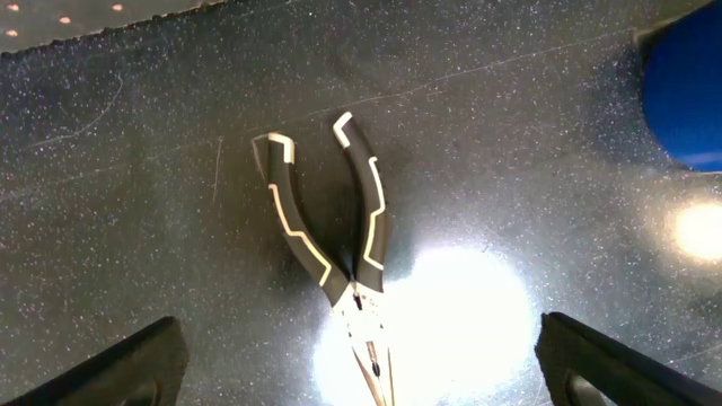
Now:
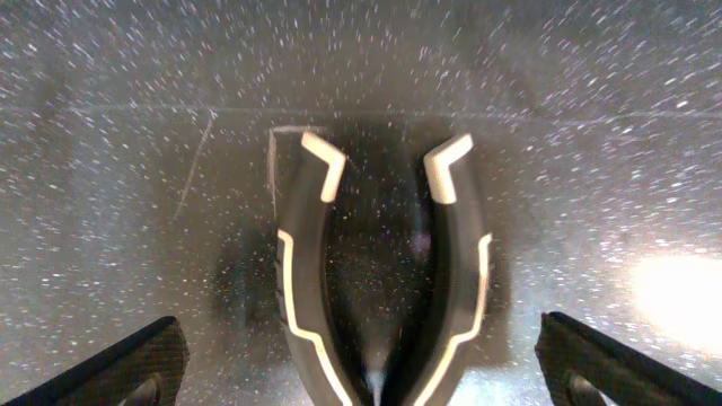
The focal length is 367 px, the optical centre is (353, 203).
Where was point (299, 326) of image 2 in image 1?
[291, 229]
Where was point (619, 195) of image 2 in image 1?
[445, 122]
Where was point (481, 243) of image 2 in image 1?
[370, 161]
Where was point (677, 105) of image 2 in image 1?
[457, 69]
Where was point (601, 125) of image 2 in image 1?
[422, 89]
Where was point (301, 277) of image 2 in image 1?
[286, 204]
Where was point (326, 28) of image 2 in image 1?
[267, 82]
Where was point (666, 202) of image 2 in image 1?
[471, 119]
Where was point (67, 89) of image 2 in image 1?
[143, 149]
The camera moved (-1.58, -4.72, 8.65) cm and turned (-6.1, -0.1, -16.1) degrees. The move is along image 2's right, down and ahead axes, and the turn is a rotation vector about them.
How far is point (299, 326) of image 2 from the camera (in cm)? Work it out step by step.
Same point in image 1: (291, 229)
Lens distortion: small
Corrected for the turn = (291, 229) rotated by (6.1, 0.1, 16.1) degrees = (292, 172)
Shift in y = 172 − 326 = -154 px
Pixels from centre = 172 − 203 = -31 px
Depth = (focal length × move down − pixels from centre × move ahead) / shift = (367 × (-4.72) − (-31) × 8.65) / (-154) = (-1732.24 − (-268.15)) / (-154) = -1464.09 / (-154) = 9.5 cm
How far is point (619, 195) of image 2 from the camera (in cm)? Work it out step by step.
Same point in image 1: (445, 122)
Lens distortion: small
Corrected for the turn = (445, 122) rotated by (6.1, 0.1, 16.1) degrees = (473, 110)
Shift in x = 473 − 619 = -146 px
Pixels from centre = 473 − 353 = 120 px
Depth = (focal length × move right − pixels from centre × move ahead) / shift = (367 × (-1.58) − 120 × 8.65) / (-146) = (-579.86 − 1038) / (-146) = -1617.86 / (-146) = 11.1 cm
